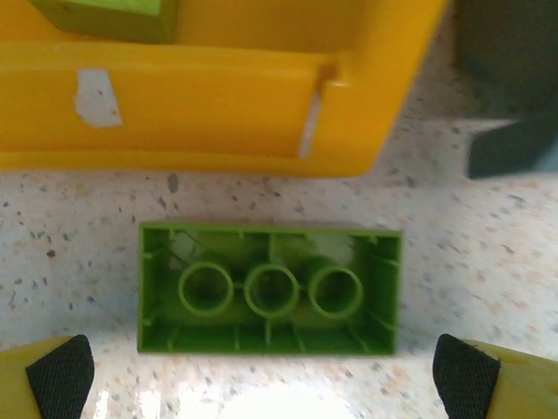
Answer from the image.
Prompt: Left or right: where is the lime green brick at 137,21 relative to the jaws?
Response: The answer is left.

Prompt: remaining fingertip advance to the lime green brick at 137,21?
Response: 3.0 centimetres from the fingertips.

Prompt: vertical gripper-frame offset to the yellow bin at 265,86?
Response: Roughly 6.5 centimetres up.

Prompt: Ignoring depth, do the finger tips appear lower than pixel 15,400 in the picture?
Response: No.

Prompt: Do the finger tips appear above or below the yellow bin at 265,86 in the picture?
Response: The finger tips appear below the yellow bin at 265,86 in the picture.

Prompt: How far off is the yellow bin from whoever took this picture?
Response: Its depth is about 6.3 centimetres.

